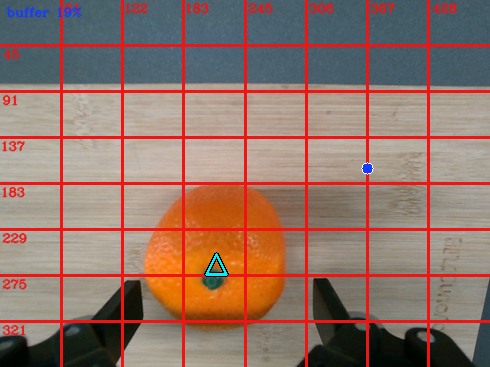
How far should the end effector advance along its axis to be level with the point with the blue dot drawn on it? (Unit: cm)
0.7 centimeters more.
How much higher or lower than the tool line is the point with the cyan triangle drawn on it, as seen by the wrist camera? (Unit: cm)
You need 3.5 centimeters up.
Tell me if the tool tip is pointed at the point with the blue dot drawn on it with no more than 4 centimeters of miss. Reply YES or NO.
NO
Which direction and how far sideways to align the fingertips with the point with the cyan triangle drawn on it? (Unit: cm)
I'd say 0.2 centimeters left.
